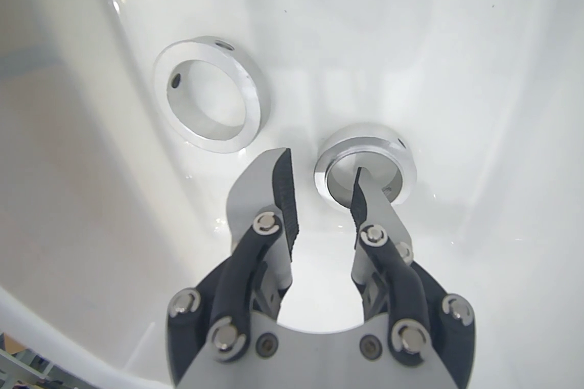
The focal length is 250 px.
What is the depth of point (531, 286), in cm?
16.3
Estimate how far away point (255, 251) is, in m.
0.080
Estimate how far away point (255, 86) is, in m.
0.098
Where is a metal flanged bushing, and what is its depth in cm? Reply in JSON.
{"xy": [371, 146], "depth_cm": 11.1}
